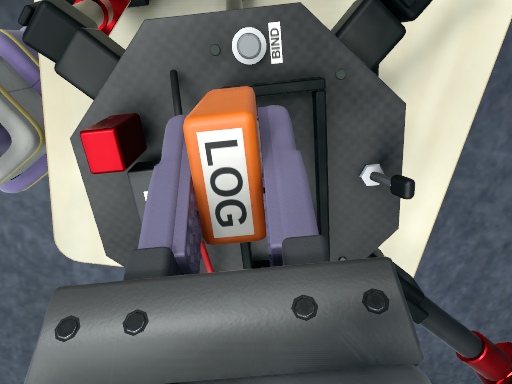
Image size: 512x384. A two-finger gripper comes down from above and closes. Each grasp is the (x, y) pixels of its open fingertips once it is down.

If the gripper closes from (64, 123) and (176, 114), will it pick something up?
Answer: Yes

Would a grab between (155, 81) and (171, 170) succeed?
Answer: No

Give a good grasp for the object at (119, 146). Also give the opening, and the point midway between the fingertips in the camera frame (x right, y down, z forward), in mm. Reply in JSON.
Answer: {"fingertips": [[77, 148], [172, 129]], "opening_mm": 55, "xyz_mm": [-72, -29, 197]}

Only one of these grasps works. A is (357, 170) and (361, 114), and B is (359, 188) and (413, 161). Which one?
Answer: B

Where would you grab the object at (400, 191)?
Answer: [[378, 200], [383, 148]]

